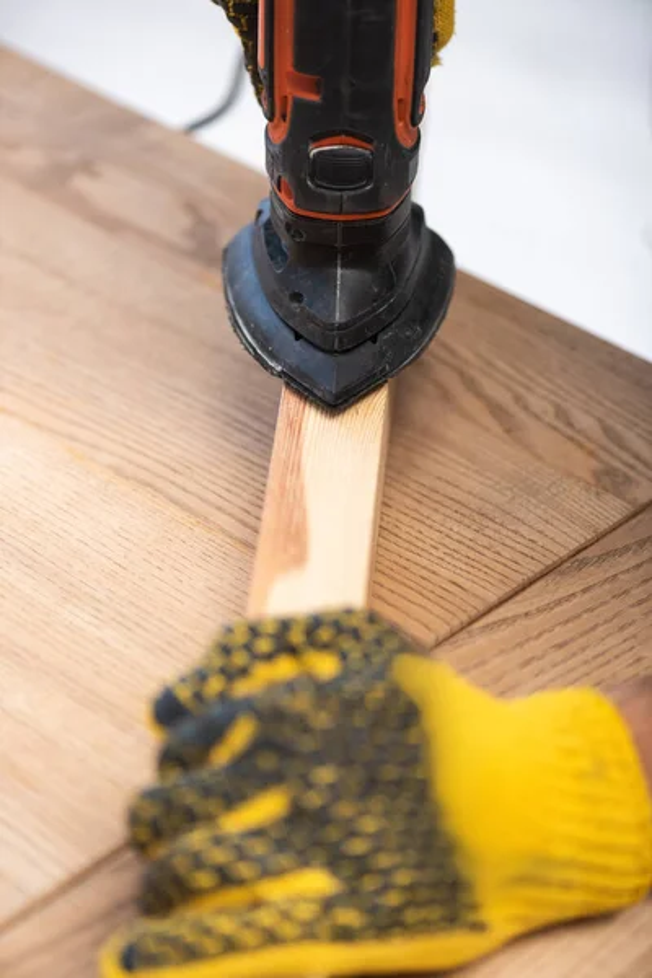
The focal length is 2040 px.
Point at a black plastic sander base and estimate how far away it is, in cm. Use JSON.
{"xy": [331, 364], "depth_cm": 82.5}
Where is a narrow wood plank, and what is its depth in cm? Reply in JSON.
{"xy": [321, 507], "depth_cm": 77.8}
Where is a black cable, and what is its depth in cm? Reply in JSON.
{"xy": [224, 101], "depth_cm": 123.5}
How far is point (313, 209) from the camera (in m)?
0.809
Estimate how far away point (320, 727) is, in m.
0.665
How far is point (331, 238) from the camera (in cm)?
82.0
